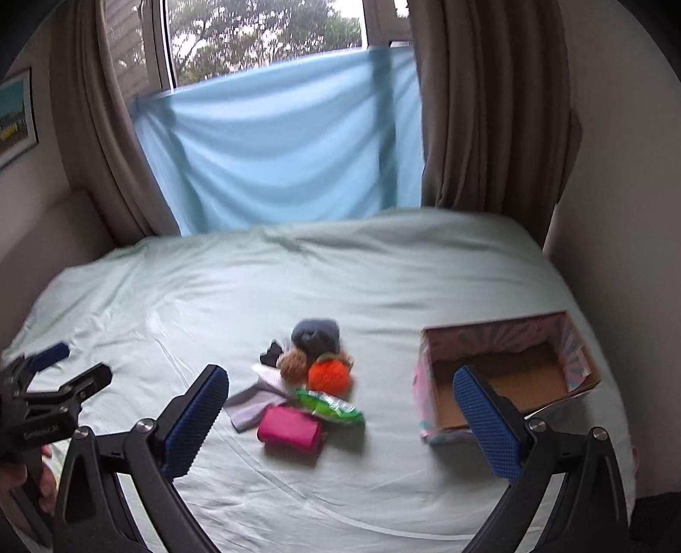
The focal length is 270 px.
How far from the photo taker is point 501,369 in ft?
1.355

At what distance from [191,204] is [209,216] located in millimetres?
119

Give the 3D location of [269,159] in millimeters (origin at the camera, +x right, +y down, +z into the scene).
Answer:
(-289, -484, 990)

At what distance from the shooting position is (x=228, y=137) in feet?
3.051

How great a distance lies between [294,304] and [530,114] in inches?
38.59

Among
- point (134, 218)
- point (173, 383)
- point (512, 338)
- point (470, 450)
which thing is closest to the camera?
point (470, 450)

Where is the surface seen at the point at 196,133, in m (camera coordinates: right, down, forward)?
(-0.613, -0.628, 0.906)

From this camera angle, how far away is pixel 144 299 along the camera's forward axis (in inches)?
28.07

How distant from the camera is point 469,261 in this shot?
66.0 cm

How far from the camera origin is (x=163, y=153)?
37.47 inches

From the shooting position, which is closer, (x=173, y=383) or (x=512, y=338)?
(x=512, y=338)

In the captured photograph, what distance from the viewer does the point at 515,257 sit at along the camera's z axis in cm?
64.6

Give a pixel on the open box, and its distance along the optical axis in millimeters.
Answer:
(507,378), 398 millimeters

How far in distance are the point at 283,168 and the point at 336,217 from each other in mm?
315

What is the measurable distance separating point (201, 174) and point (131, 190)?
347 mm

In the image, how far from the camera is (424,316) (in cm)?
55.2

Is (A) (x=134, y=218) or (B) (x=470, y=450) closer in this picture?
(B) (x=470, y=450)

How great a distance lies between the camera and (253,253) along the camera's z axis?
0.810 m
